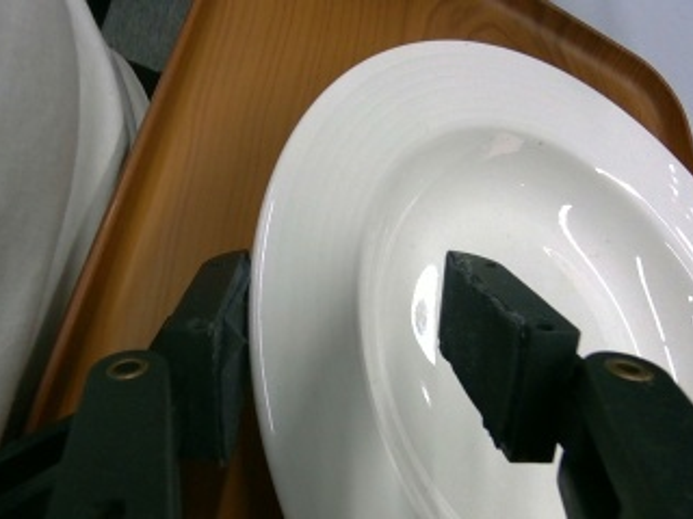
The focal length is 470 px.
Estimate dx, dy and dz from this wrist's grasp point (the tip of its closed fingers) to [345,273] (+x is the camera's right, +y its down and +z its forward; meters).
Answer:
(0.000, -0.003, -0.014)

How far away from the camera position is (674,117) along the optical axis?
287mm

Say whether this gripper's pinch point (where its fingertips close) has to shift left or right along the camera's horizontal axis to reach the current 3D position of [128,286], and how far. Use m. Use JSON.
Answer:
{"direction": "left", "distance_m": 0.056}

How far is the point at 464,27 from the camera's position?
0.23 metres

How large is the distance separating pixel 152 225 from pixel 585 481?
11.3 cm

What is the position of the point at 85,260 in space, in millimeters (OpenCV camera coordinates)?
(-62, 0, 106)

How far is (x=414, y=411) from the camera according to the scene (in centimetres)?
12.2

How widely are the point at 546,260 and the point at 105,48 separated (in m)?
0.17

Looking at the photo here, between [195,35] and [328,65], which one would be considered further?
[328,65]

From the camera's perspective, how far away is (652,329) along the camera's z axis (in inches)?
7.37

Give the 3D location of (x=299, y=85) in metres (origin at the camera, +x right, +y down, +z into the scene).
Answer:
(-0.017, -0.064, 0.171)

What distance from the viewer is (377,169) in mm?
119

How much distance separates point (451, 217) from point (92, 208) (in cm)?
11.4

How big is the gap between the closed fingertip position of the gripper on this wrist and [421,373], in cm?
3.6

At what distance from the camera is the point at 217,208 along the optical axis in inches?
5.43

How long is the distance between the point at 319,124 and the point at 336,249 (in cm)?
3.2

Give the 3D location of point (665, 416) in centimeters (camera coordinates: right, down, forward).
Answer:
(3.8, 1.9, 6.0)

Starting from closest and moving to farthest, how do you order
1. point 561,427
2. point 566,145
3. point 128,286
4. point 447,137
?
point 561,427, point 128,286, point 447,137, point 566,145

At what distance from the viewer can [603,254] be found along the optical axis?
19.1 cm

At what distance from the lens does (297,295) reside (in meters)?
0.09

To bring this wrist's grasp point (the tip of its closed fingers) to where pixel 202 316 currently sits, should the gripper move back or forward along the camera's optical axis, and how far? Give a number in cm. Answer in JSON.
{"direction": "back", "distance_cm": 4.2}

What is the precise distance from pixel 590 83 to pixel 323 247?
24.3 cm

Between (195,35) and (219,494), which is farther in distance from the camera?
(195,35)

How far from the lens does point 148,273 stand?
4.79 inches

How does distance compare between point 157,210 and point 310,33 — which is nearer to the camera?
point 157,210

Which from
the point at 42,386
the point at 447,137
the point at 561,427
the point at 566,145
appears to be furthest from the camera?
the point at 566,145

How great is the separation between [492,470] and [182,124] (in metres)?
0.13
